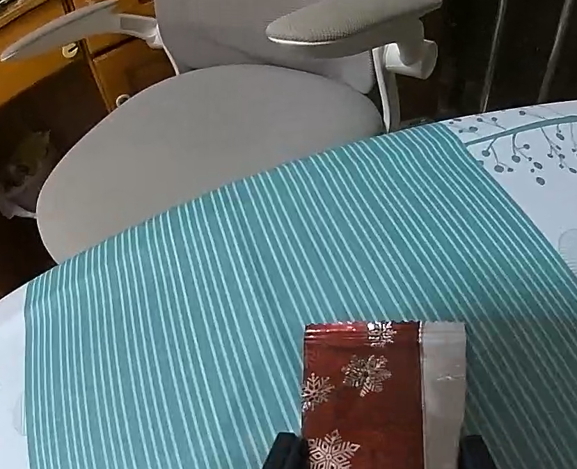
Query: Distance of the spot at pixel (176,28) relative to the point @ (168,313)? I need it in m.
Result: 0.68 meters
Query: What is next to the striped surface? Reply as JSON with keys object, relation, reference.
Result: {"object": "grey chair", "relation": "next to", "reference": "striped surface"}
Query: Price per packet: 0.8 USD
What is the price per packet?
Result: 0.8 USD
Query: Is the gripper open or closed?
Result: Partly open, around the packet
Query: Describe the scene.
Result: A shiny packet with a snowflake pattern is at the bottom of the view, near dark gripper tips, over a teal and white striped surface. A grey chair with armrests stands beyond the surface. Wooden furniture with round knobs is visible in the upper left.
